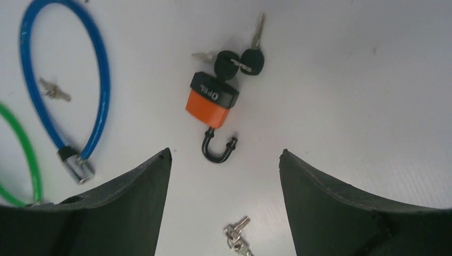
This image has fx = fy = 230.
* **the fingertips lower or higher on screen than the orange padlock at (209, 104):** Lower.
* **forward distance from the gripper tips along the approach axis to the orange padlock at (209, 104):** 2.8 inches.
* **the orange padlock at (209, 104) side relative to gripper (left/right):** Left.
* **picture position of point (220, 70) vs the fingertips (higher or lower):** Higher.
